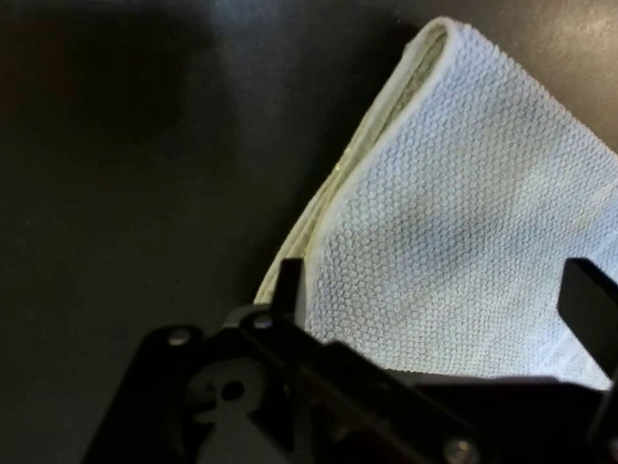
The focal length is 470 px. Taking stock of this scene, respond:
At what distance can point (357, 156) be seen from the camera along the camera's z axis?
198 mm

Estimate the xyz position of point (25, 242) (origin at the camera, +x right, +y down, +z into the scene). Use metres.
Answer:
(-0.099, 0.004, 0.174)

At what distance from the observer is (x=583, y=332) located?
0.139 m

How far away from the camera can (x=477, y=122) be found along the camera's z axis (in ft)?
0.691

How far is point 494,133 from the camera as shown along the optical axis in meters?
0.219

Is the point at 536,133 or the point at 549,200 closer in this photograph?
the point at 536,133

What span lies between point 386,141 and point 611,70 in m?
0.167

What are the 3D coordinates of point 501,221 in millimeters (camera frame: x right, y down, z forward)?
(105, -6, 250)

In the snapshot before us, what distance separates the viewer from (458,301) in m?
0.263

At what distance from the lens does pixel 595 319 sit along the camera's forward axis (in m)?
0.131

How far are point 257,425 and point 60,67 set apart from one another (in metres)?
0.124

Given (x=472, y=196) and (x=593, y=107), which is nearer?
(x=472, y=196)

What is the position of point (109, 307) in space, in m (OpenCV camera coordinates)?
(-0.080, 0.031, 0.199)

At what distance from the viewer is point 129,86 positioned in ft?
0.540

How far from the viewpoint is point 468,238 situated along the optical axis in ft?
0.804

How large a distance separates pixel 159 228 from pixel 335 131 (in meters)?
0.082

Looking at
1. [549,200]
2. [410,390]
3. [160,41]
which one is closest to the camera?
[410,390]

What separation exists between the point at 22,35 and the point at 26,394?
139mm

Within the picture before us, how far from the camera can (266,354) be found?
10.5cm

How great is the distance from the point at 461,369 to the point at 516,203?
0.114 m

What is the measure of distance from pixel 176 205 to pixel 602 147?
9.12 inches

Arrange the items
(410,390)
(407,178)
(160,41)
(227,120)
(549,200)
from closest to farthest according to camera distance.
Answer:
(410,390)
(160,41)
(227,120)
(407,178)
(549,200)

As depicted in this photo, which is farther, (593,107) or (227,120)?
(593,107)
